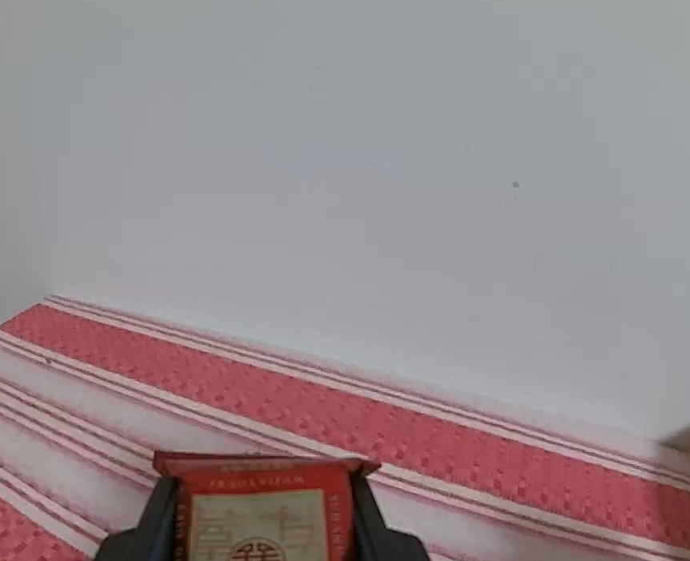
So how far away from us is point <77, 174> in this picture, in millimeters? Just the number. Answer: 335
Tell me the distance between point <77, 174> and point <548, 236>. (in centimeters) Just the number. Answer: 33.1
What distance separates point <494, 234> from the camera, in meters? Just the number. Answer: 0.276
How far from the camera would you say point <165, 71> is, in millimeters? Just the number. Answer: 289
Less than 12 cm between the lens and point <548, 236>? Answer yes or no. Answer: no
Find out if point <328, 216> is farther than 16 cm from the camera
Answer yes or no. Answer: yes
